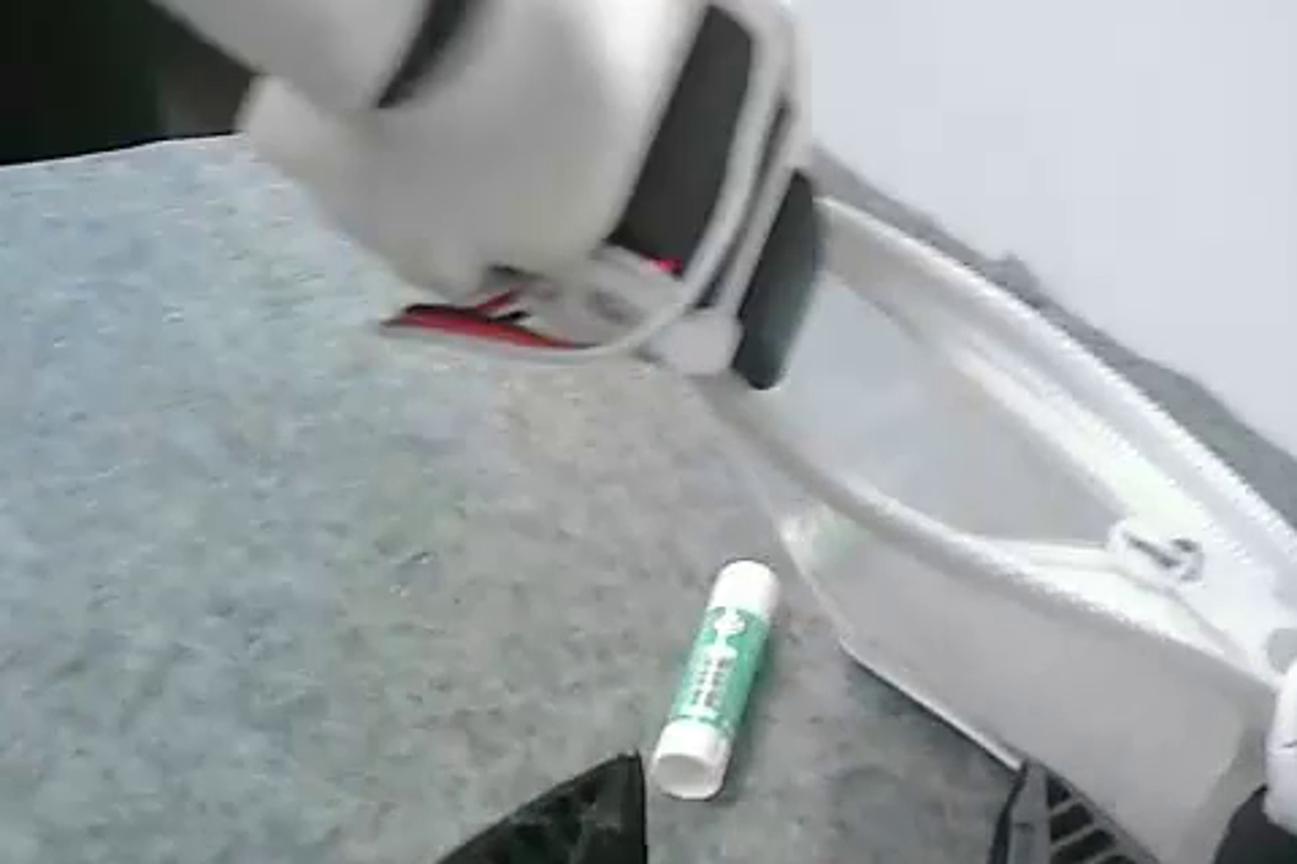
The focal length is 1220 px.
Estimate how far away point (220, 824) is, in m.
0.319
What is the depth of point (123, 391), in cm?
44.5
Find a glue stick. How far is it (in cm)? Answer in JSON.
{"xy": [718, 673], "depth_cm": 36.5}
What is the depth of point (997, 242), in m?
0.678
